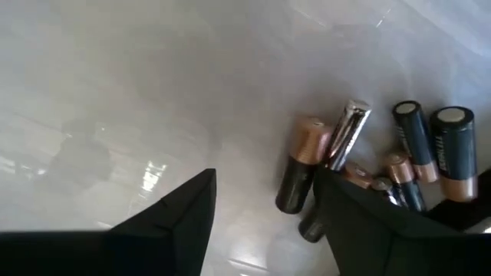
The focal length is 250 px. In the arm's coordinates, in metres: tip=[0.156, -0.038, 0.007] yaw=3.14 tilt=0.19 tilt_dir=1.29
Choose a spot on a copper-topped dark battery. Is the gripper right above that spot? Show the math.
Copper-topped dark battery: pixel (295, 178)
Spot straight below the gripper: (267, 159)
Offset right in the picture ≈ 0.012 m
Offset up in the picture ≈ -0.002 m
Picture right, in the arm's axes = (cos(yaw), sin(yaw)) = (cos(3.14), sin(3.14)) = (-1.000, 0.002)
Picture up, in the arm's axes = (-sin(yaw), cos(yaw)) = (-0.002, -1.000)
Move = offset right · picture right + offset up · picture up = 0.012 · (-1.000, 0.002) + (-0.002) · (-0.002, -1.000) = (-0.012, 0.002) m
Target = tip + move = (0.156, -0.038) + (-0.012, 0.002) = (0.144, -0.036) m
Distance to move = √((-0.012)² + 0.002²) = 0.012 m
Lined up (within 0.02 m)? 0.012 < 0.02, so yes
